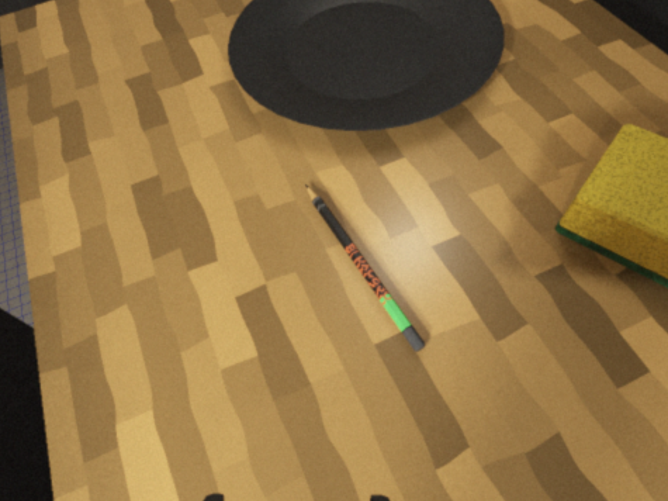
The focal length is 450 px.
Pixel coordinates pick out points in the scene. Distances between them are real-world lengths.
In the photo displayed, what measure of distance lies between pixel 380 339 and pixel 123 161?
0.239 metres

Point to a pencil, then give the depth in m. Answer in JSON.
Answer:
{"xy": [367, 273], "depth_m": 0.274}

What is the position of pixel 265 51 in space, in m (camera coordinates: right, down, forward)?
(-0.059, -0.166, 0.385)

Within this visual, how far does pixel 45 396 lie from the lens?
24.7cm

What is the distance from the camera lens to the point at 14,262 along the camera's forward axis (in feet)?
3.992

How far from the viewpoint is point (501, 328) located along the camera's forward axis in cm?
26.0

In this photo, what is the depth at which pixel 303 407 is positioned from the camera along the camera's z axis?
24.0 cm

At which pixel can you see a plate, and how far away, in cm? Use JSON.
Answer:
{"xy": [366, 44], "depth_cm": 39.3}

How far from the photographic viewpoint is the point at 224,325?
0.874 feet

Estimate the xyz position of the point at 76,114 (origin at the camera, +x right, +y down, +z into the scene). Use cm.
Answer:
(-21.5, -11.3, 37.1)

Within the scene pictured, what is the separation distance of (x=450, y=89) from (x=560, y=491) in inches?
10.59

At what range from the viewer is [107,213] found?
1.035ft

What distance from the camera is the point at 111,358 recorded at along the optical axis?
258 millimetres

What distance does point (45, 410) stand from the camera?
243 mm
